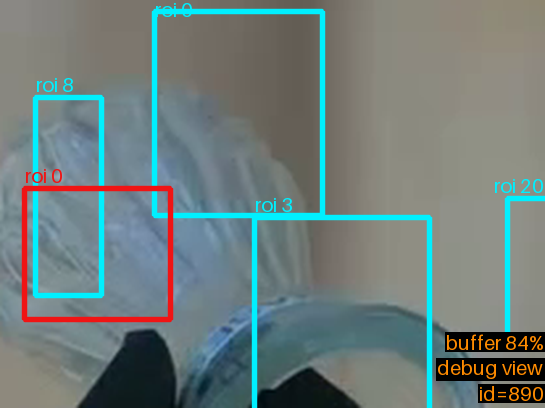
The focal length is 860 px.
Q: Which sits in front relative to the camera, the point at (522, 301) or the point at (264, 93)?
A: the point at (522, 301)
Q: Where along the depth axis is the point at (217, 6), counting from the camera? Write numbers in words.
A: three hundred sixty-one millimetres
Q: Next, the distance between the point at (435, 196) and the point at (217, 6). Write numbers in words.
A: one hundred fifty-eight millimetres
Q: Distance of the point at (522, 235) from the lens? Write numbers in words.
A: two hundred fifty-six millimetres
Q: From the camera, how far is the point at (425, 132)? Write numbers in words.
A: two hundred thirty-nine millimetres
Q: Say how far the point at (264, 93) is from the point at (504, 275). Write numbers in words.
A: one hundred fifty-three millimetres
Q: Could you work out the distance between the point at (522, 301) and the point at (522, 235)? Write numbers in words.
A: nineteen millimetres
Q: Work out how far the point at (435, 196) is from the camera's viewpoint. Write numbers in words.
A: two hundred forty-three millimetres
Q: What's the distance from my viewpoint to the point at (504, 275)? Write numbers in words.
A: two hundred fifty-five millimetres
